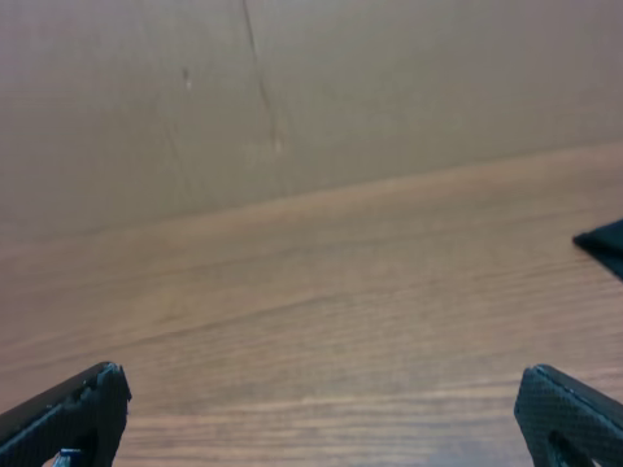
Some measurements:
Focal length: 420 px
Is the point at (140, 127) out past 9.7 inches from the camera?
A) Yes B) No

A) Yes

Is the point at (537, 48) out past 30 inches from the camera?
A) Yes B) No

B) No

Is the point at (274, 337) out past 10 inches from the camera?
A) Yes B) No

A) Yes

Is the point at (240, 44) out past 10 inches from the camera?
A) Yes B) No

A) Yes

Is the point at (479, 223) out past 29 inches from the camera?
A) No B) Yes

A) No

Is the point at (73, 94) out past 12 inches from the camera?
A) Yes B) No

A) Yes

